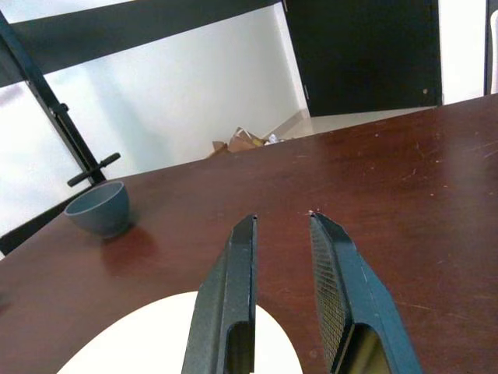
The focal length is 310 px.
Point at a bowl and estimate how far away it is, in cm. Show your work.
Pixel: (101, 210)
Endpoints: (77, 225), (128, 199)
Span in the image = sqrt((128 - 77)^2 + (225 - 199)^2) = 57 px
Actual span: about 8.3 cm
Depth = focal length * actual span / span in the image = 310 * 8.3 / 57 = 45.1 cm
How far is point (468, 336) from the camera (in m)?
0.193
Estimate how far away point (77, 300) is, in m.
0.381
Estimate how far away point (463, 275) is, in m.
0.232
